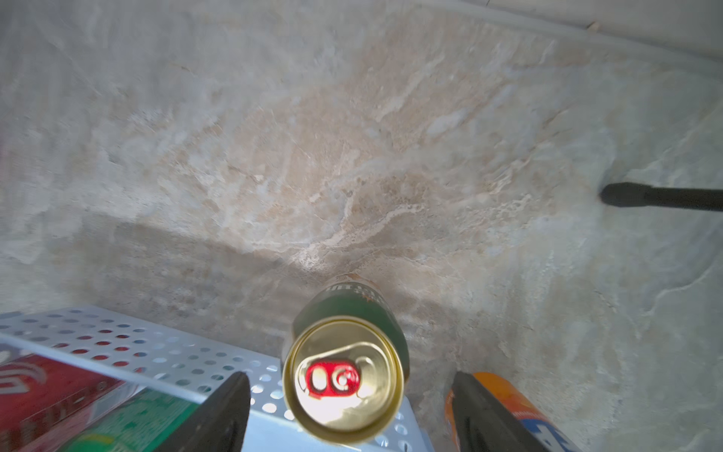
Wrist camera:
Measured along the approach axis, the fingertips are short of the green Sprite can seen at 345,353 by 1.9 centimeters.
